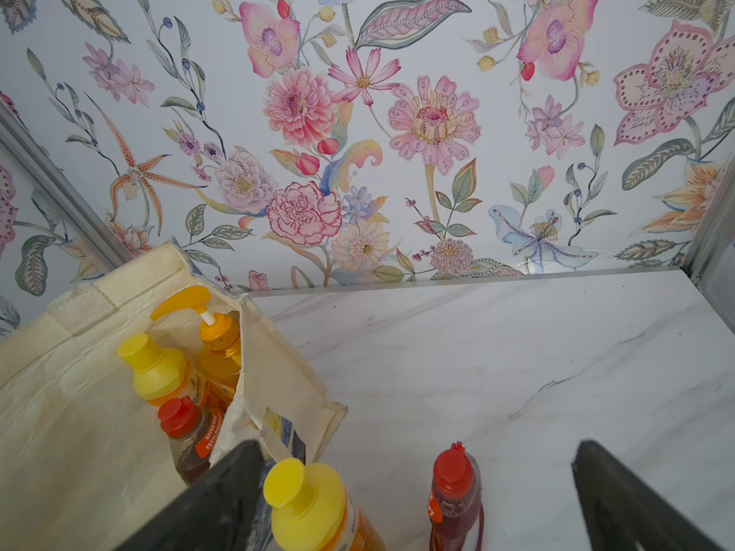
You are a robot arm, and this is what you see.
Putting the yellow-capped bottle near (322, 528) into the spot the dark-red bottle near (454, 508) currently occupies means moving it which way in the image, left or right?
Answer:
Right
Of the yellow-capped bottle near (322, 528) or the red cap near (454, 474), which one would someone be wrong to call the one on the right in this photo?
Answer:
The yellow-capped bottle
